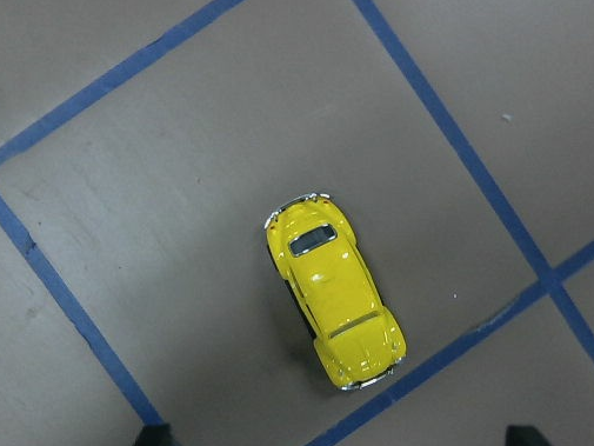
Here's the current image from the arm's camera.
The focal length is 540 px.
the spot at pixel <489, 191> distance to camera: 31.2 centimetres
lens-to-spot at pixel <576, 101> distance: 31.4 centimetres
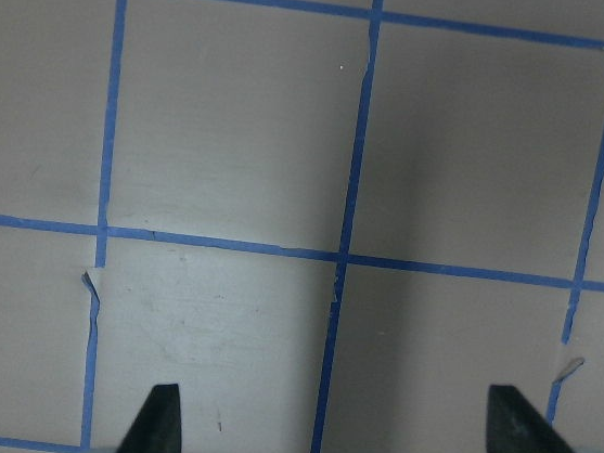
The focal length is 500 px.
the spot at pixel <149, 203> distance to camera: 49.2 centimetres
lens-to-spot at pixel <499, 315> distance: 52.2 centimetres
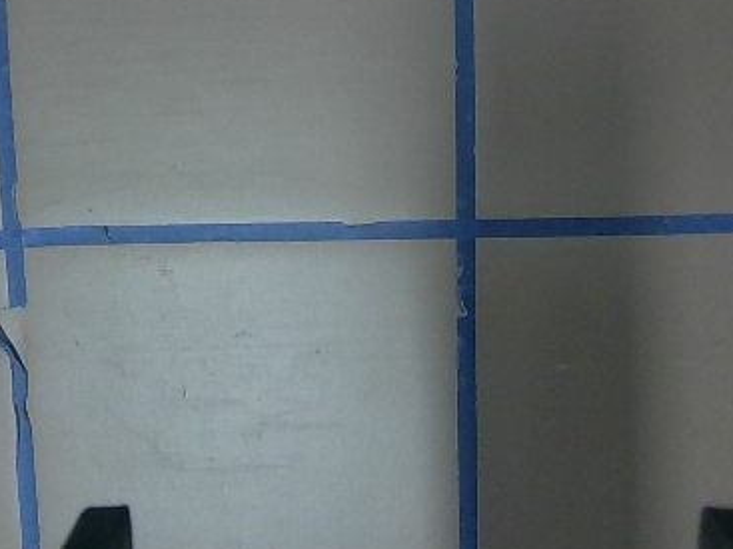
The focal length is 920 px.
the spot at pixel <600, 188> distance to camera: 47.7 centimetres
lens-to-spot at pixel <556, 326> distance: 49.2 centimetres
